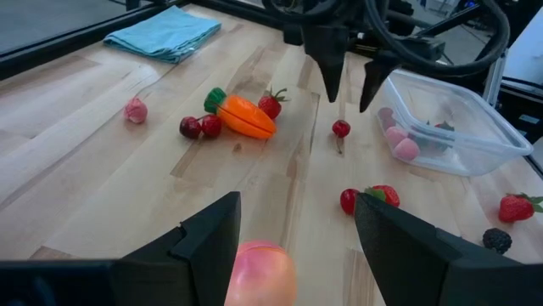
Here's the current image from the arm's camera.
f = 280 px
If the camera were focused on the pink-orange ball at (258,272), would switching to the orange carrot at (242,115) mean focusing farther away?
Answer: yes
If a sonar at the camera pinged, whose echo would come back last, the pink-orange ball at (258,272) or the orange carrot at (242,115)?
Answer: the orange carrot
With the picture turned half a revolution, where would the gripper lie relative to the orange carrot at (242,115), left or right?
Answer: left
